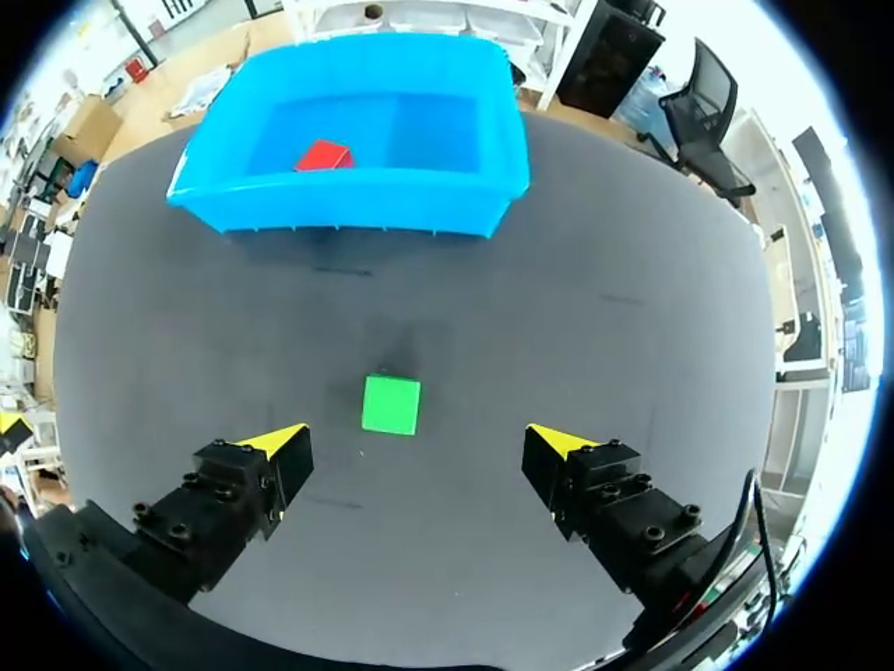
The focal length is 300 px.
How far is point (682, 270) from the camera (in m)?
0.202
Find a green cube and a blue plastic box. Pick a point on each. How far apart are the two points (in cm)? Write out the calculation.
Green cube: pixel (389, 397), depth ≈ 15.2 cm
Blue plastic box: pixel (421, 105), depth ≈ 20.8 cm
Difference in the image plane ≈ 23.3 cm
Depth difference = 20.8 - 15.2 = 5.6 cm
Straight-line distance = √(difference in the image plane² + depth difference²) = √(23.3² + 5.6²) = 24.0 cm
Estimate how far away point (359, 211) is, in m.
0.168
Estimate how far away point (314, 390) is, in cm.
17.7
